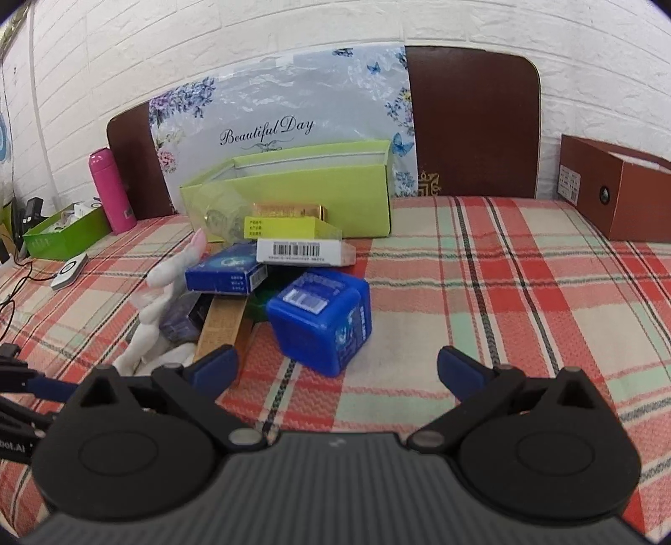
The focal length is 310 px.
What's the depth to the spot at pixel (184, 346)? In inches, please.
9.1 in

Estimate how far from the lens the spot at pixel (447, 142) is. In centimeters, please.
42.2 cm

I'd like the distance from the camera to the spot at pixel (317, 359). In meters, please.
0.205 m

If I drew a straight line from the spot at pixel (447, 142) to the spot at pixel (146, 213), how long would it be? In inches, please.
24.6 in

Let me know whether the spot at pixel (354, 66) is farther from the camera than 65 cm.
no

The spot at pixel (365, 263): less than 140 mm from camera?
no

